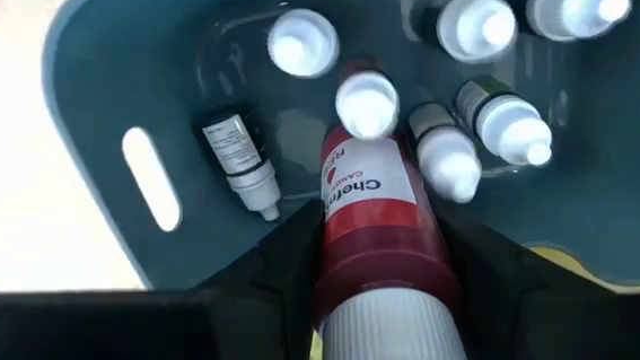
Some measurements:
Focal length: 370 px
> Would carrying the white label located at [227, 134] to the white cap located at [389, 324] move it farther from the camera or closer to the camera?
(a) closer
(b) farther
a
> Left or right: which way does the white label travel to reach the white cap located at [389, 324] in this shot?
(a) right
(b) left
a
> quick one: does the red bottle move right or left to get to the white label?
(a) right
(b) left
b
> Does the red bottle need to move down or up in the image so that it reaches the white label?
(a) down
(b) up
b
